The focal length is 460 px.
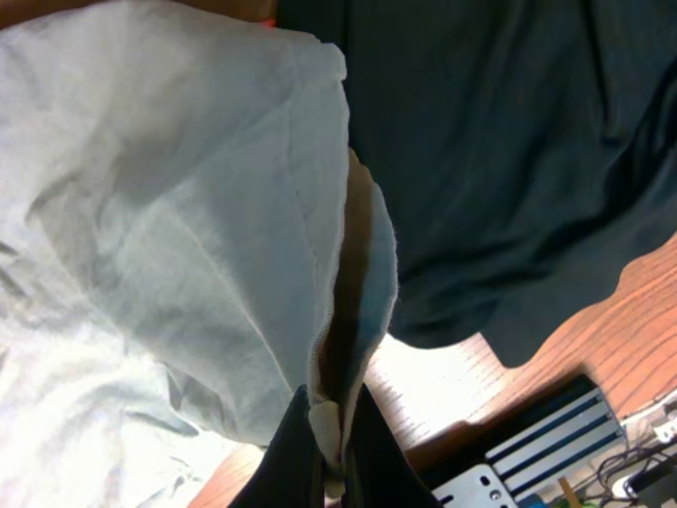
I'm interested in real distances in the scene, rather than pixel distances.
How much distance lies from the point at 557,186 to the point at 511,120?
53 millimetres

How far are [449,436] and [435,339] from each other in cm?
10.4

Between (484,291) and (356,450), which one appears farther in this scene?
(484,291)

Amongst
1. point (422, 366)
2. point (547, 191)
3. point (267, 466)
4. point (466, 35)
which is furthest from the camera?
point (422, 366)

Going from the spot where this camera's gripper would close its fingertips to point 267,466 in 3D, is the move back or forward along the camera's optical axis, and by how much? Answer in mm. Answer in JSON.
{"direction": "back", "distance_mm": 31}

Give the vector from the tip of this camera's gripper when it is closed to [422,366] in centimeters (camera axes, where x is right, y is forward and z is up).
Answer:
(6.6, 25.9, -5.2)

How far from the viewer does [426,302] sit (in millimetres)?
314

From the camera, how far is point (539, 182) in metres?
0.30

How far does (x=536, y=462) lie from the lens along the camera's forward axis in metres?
0.36

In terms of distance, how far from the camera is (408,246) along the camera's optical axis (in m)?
0.30

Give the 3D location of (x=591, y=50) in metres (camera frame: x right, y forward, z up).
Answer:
(0.156, 0.282, 0.126)

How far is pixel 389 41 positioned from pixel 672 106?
0.17 meters

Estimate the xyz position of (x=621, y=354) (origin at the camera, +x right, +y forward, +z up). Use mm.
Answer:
(225, 366, -80)

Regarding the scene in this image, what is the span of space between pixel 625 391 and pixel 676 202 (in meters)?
0.17

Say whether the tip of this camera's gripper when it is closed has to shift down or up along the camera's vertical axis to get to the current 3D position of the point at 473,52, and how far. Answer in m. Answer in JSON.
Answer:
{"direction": "up", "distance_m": 0.157}

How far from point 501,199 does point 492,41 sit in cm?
9.8

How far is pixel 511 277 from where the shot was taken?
1.028ft

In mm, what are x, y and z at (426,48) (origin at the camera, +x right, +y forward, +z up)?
(53, 275, 124)

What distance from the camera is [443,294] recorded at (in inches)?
12.28

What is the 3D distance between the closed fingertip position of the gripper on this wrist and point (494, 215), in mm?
245

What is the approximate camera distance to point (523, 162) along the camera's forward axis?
299 mm

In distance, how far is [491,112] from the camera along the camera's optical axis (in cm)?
28.9

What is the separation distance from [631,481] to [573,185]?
4.812ft

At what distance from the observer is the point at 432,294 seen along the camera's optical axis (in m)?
0.31

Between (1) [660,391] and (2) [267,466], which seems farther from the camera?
(1) [660,391]

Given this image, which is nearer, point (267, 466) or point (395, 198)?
point (267, 466)

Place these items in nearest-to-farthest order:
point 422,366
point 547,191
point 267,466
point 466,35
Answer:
point 267,466 < point 466,35 < point 547,191 < point 422,366
